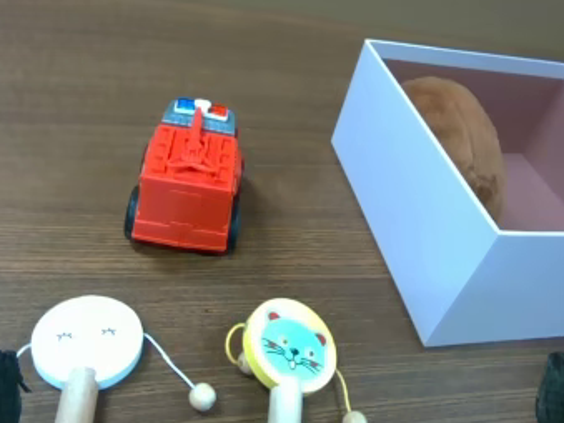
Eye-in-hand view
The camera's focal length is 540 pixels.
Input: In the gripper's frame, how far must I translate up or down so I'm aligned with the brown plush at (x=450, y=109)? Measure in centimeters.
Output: Down 3.5 centimeters.
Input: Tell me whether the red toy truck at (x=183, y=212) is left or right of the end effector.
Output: Left.
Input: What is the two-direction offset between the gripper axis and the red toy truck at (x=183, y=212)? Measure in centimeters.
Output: Left 5.1 centimeters, then down 6.2 centimeters.
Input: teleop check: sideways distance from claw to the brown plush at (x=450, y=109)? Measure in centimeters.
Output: Right 10.7 centimeters.
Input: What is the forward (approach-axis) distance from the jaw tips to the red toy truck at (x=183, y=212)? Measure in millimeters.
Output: 175 millimeters.
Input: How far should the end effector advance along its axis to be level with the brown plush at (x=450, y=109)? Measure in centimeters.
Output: 26.3 centimeters.
